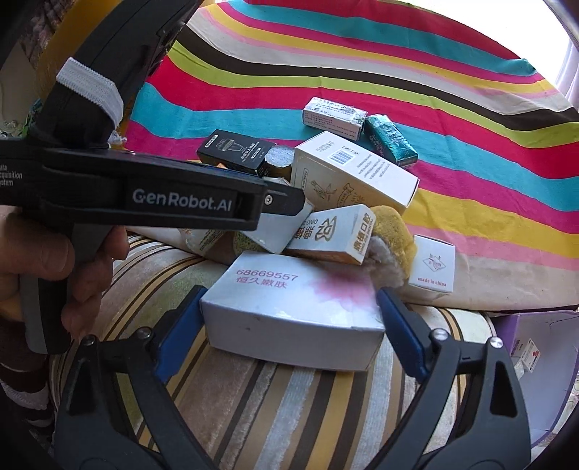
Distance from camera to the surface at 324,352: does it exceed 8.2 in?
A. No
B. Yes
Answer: A
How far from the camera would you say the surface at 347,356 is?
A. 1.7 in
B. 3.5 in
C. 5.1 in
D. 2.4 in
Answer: B
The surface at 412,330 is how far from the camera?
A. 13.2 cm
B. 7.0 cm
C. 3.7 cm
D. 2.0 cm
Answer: B
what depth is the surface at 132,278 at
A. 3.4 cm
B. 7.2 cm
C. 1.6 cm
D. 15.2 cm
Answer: D
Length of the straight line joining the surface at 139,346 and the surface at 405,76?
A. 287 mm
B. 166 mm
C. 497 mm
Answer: C
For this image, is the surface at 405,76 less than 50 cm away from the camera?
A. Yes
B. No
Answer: A
